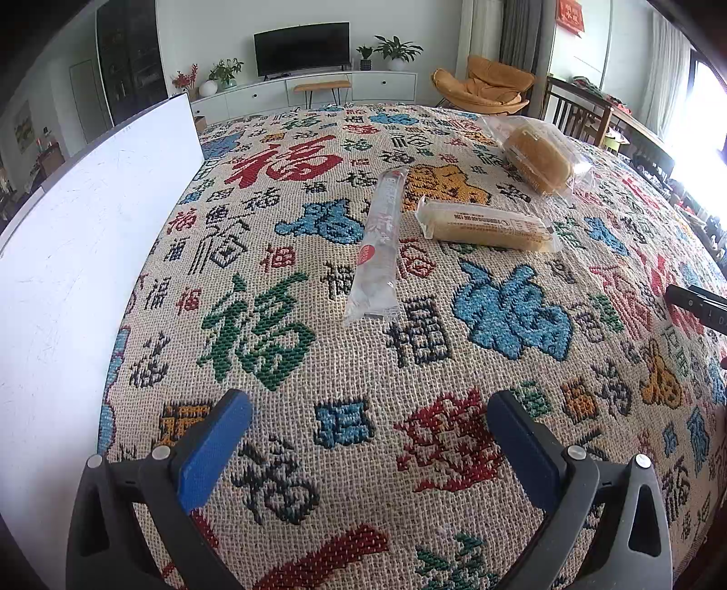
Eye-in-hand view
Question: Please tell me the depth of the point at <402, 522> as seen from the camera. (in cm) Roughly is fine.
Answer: It's roughly 8 centimeters from the lens.

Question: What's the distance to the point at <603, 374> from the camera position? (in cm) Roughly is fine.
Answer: Close to 12 centimeters.

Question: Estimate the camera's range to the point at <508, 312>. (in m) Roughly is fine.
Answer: About 0.14 meters from the camera.

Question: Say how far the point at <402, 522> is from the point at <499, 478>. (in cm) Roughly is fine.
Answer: Around 4 centimeters, point to point.

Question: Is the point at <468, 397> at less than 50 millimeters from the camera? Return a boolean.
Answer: false

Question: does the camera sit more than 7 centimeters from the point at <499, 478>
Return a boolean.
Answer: true

